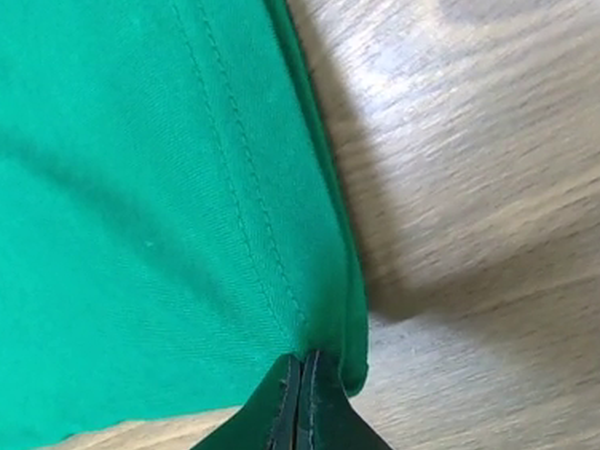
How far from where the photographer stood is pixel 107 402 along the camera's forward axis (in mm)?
216

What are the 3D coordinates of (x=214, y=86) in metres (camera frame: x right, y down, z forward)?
(-0.021, -0.034, 0.162)

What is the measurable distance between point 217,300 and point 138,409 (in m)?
0.059

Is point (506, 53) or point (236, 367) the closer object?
point (506, 53)

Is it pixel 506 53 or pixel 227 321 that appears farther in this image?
pixel 227 321

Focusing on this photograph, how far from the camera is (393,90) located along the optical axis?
145mm

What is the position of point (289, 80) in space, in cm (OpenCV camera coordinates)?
(-0.2, -3.4, 15.3)

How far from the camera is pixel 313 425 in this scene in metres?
0.094

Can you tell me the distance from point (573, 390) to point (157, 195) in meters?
0.121

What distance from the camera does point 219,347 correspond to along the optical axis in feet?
0.612

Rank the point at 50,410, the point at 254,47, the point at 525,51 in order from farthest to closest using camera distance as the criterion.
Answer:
1. the point at 50,410
2. the point at 254,47
3. the point at 525,51

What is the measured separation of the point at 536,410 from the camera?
15.2 cm

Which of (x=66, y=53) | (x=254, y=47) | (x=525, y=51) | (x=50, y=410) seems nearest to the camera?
(x=525, y=51)

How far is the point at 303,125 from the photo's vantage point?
0.510ft

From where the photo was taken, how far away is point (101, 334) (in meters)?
0.205

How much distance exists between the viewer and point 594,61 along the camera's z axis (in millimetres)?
126

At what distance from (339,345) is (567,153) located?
73 mm

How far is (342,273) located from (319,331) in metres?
0.018

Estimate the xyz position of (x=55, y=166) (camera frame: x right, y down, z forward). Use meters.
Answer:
(-0.072, -0.017, 0.190)

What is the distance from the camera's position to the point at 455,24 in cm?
13.6

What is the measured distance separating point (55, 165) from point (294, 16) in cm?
8.6

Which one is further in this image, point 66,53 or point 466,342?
point 66,53

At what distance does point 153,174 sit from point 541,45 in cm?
10.4
